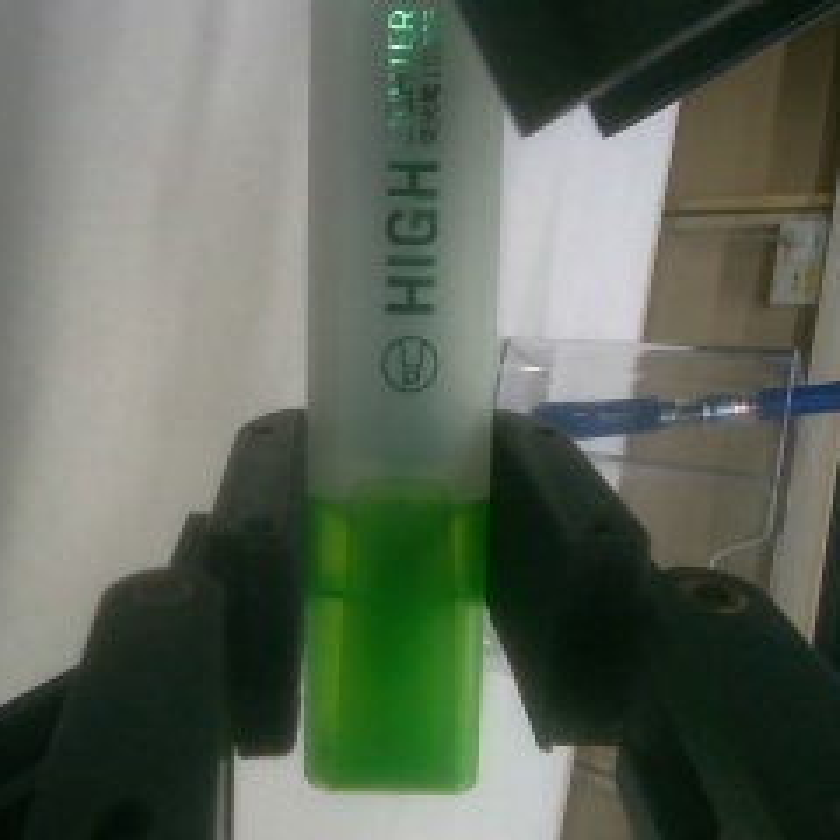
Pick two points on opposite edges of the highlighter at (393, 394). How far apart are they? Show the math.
Real span ≈ 1.9 cm
Endpoints: (311, 394), (493, 396)
Span in the image = √((493 − 311)² + (396 − 394)²) = 182 px
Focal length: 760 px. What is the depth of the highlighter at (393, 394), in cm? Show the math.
Depth = focal length × real span ÷ span in the image = 760 × 1.9 ÷ 182 = 7.9 cm
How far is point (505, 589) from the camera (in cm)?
8.1
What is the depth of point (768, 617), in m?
0.063
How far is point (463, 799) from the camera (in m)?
0.322
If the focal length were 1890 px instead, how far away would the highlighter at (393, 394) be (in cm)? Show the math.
Depth = focal length × real span ÷ span in the image = 1890 × 1.9 ÷ 182 = 19.7 cm
